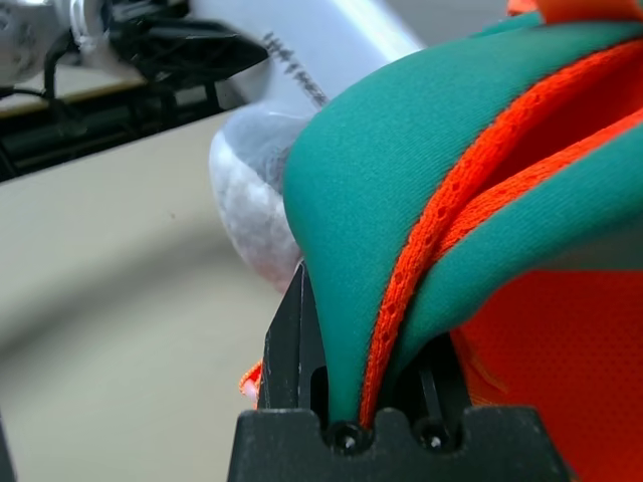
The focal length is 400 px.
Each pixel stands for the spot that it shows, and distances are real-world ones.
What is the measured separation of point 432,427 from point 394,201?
0.127 feet

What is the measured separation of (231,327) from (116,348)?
98mm

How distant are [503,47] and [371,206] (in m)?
0.044

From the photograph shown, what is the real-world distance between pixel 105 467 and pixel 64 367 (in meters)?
0.104

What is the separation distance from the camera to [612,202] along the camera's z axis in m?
0.060

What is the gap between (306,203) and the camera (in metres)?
0.083

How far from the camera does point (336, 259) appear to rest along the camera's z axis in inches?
2.95

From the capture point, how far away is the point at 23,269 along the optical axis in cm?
42.0

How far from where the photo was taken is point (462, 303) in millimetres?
67

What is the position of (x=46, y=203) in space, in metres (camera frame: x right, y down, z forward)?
(-0.370, -0.049, 0.533)

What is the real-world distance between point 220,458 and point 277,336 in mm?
215

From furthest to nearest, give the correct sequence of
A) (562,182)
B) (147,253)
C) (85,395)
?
(147,253), (85,395), (562,182)

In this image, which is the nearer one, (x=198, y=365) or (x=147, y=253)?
(x=198, y=365)

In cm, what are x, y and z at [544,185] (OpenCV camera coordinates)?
(3.7, -0.9, 6.4)

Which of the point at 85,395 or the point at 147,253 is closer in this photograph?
the point at 85,395

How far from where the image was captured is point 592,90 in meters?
0.074

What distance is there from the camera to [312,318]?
89 millimetres

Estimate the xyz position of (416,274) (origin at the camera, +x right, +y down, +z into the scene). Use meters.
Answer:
(0.017, 0.006, 0.068)

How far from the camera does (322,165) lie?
0.081 metres

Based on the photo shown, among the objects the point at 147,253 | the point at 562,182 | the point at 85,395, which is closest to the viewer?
the point at 562,182

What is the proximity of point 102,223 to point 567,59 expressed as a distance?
1.699 feet

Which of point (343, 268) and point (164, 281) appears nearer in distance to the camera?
point (343, 268)

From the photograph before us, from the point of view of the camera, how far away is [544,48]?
0.244 feet
